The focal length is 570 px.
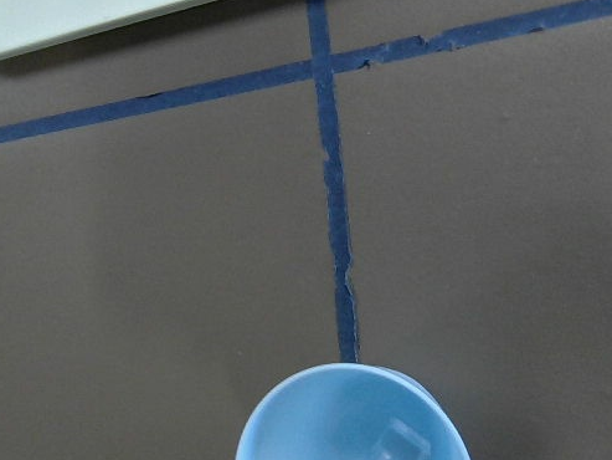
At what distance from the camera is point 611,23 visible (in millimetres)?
253

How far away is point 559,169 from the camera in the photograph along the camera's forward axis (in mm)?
251

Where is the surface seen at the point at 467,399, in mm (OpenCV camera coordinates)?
(70, 74, 249)

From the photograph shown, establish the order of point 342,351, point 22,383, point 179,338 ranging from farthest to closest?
point 22,383 > point 179,338 > point 342,351

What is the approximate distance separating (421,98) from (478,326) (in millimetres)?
106

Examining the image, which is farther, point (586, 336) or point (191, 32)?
point (191, 32)

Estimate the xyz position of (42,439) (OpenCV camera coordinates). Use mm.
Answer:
(-142, 113, 300)

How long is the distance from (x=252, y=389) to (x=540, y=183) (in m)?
0.16

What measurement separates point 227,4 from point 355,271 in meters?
0.15

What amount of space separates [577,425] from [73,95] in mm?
300

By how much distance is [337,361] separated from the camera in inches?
10.46

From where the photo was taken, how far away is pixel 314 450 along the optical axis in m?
0.24

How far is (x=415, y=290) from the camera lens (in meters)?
0.26

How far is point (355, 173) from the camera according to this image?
0.27m

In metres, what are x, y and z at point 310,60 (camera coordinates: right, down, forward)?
(0.002, -0.083, 0.286)

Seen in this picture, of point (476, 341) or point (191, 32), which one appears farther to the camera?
point (191, 32)

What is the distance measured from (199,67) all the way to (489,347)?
0.651ft

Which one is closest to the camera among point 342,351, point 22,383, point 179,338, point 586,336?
point 586,336

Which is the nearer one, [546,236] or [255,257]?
[546,236]

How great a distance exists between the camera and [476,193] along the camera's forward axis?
25.9cm

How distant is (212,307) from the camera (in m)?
0.28

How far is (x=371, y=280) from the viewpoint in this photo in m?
0.27
